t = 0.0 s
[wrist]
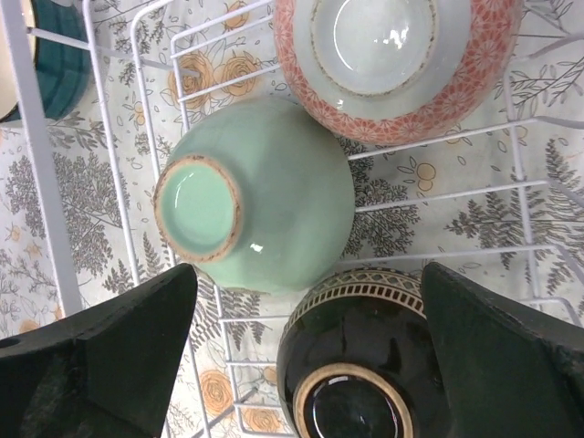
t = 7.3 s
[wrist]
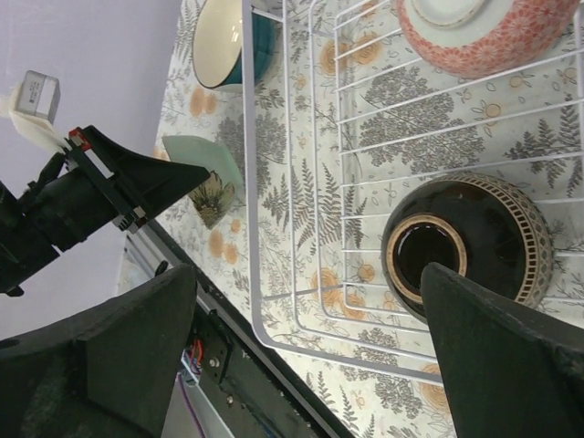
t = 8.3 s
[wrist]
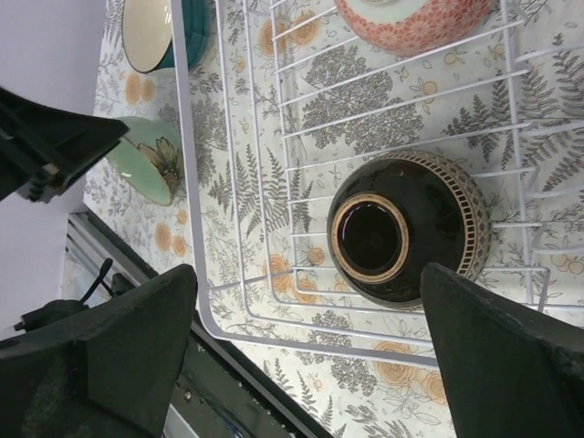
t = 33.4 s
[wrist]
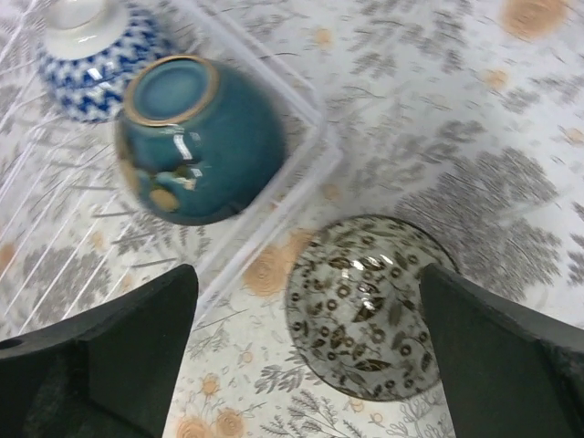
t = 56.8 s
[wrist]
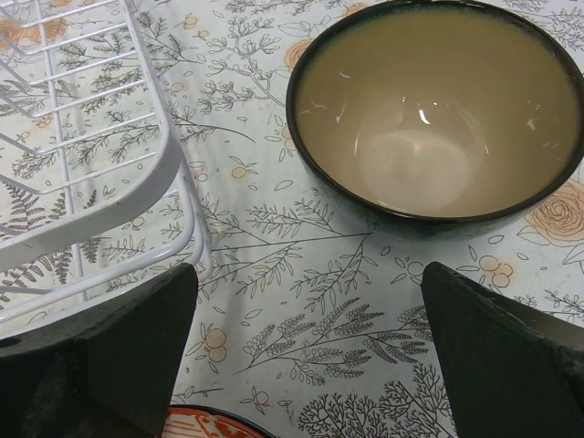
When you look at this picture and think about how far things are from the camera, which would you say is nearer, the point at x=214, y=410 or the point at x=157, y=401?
The point at x=157, y=401
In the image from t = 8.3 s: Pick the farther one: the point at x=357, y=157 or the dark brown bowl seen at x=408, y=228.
The point at x=357, y=157
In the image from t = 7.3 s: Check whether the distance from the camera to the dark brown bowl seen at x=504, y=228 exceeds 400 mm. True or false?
False
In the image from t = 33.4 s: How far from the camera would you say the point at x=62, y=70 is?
293 mm
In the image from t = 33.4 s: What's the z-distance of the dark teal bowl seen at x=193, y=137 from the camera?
236 mm
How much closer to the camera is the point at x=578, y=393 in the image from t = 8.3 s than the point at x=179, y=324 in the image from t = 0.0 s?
73 mm
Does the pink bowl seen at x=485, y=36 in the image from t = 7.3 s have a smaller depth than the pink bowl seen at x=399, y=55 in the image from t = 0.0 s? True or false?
False
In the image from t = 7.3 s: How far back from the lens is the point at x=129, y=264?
815 mm
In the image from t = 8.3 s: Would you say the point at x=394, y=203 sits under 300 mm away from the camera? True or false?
True
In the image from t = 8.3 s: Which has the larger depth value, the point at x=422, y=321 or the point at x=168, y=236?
The point at x=168, y=236
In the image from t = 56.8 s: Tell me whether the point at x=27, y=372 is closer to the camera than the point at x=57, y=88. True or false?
True
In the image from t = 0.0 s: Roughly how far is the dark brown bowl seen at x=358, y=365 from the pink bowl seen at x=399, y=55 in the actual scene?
127 mm
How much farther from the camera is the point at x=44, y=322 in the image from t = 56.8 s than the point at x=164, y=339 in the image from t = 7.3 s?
92 mm
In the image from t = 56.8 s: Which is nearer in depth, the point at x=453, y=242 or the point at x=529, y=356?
The point at x=529, y=356
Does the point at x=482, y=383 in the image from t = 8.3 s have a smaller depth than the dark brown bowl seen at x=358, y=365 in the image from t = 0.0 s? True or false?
True
